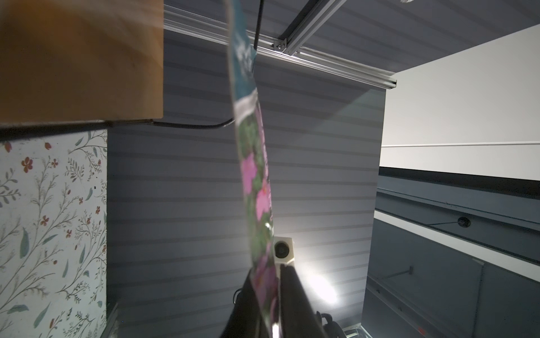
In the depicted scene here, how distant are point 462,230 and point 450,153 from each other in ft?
3.313

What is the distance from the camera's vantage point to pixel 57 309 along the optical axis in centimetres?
28.9

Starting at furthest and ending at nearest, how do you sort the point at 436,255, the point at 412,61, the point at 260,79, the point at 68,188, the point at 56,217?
the point at 436,255
the point at 412,61
the point at 260,79
the point at 68,188
the point at 56,217

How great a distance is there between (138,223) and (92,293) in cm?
16.2

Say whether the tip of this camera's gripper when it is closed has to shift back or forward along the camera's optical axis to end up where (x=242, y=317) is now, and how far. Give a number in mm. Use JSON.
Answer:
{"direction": "back", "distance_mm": 33}

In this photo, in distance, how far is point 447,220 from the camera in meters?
1.978

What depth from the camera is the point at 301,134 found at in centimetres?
66.1

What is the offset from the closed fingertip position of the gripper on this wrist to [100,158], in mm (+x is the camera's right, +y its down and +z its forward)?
(-352, -70, 299)

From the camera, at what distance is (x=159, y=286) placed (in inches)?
21.49

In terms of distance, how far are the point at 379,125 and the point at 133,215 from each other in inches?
35.85

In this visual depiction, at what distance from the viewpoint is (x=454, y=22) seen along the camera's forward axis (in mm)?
452

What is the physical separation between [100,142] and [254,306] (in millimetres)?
480

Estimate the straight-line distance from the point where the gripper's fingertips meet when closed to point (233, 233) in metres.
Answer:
0.544

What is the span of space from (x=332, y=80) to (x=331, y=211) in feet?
1.504

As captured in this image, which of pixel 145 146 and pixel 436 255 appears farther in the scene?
pixel 436 255

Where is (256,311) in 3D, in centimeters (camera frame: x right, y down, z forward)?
(-0.4, 4.7, 6.6)

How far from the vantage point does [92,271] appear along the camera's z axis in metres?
0.380

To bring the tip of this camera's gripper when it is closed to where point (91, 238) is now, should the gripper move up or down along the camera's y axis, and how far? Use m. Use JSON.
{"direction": "down", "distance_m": 0.078}

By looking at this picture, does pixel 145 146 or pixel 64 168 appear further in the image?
pixel 145 146

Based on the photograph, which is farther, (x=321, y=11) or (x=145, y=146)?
(x=145, y=146)

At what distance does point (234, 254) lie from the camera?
614 mm

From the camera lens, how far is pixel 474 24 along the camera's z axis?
0.451m

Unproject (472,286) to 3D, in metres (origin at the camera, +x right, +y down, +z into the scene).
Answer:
(1.892, 1.022, 1.756)

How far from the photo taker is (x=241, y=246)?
24.37 inches

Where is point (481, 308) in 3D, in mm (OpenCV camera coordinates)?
(1912, 1183, 1701)

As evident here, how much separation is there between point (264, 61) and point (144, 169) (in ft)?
1.512

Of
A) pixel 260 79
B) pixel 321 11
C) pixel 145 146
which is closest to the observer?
pixel 321 11
